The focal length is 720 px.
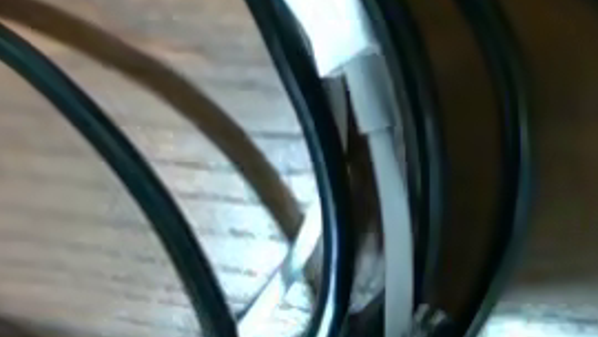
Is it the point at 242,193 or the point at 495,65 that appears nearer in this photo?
the point at 495,65

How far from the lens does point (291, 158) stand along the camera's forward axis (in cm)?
10.3

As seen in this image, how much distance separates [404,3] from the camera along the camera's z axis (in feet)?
0.277

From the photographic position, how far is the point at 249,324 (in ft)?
0.361

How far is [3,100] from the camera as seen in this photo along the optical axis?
11.6 cm

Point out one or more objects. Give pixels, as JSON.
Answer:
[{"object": "white cable", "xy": [342, 25]}]

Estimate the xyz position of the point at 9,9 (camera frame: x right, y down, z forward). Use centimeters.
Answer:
(-4.2, -2.3, 11.0)

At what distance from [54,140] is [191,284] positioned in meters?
0.032

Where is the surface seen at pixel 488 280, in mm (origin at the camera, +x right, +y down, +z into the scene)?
(26, 15, 96)

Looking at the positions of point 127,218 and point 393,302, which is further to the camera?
point 127,218

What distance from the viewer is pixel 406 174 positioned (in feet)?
0.291

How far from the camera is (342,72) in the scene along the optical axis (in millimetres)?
88

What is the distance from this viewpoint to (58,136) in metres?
0.114

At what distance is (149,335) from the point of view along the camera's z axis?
0.398 ft

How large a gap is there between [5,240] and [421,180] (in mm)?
73

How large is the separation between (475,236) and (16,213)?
0.074 m

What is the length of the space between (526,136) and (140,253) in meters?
0.063
